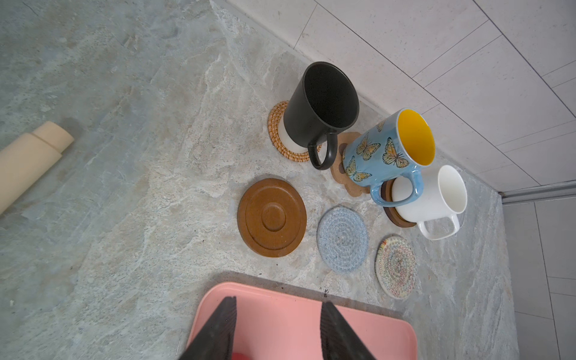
* **deeper object, the spot at (126, 290) vs the spot at (423, 29):** The spot at (423, 29)
* **the spot at (398, 100)–the spot at (256, 270) distance:** 472 mm
* **range delta the spot at (398, 100) minus the spot at (316, 328):** 169 mm
